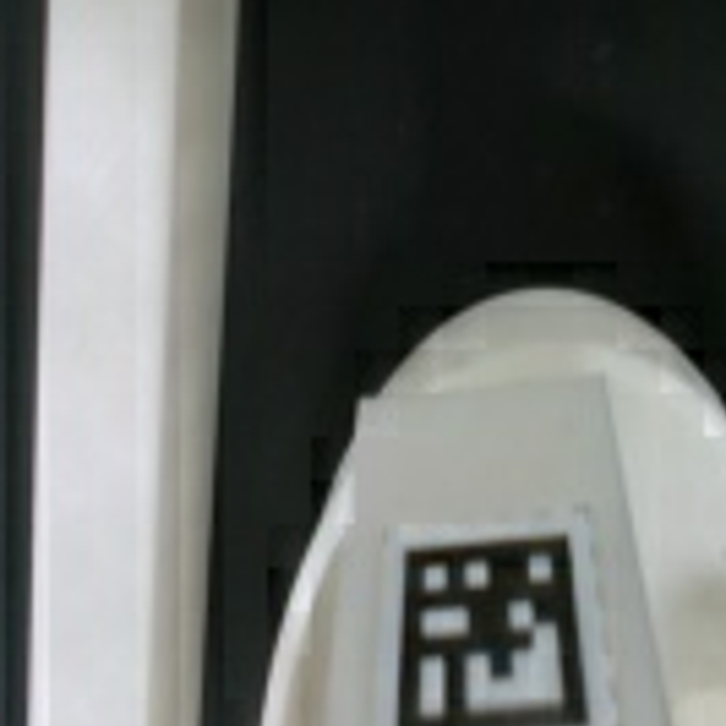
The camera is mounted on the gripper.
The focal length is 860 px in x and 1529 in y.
I want to know how far pixel <275, 494> is from the camera. Answer in mm. Tell me briefly. -> 174 mm from the camera.
How far away does pixel <324, 499> sit from the point where this was shot in mm? Answer in a sentence. -> It's roughly 173 mm from the lens.
Are the camera and pixel <171, 494> more than 70 mm apart? -> Yes
distance from pixel <111, 117> to pixel <171, 494> in mm? Tell me briefly. -> Just about 37 mm.
the depth at pixel <504, 188> in mm? Answer in a sentence. -> The depth is 160 mm.
In this picture, how far from the camera is pixel <62, 526> in mm? Answer in a sentence. -> Its depth is about 148 mm.
how far pixel <450, 313> from pixel <504, 188>
Answer in mm. Tell me briefly. -> Somewhere around 17 mm.
Depth of pixel <450, 313> from the viewer in mm? Tell me briefly. -> 164 mm from the camera.
